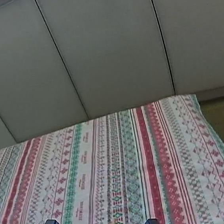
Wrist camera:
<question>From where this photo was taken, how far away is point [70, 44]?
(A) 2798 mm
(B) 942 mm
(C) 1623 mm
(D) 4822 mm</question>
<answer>B</answer>
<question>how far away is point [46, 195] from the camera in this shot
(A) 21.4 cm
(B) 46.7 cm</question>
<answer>B</answer>
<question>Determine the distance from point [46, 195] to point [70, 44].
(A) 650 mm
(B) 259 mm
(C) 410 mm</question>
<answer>A</answer>
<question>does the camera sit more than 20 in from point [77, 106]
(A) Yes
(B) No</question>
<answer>A</answer>
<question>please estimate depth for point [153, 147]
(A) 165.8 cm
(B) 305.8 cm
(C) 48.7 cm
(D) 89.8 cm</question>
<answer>C</answer>
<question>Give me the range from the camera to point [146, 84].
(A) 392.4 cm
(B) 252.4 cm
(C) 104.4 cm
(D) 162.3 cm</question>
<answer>C</answer>
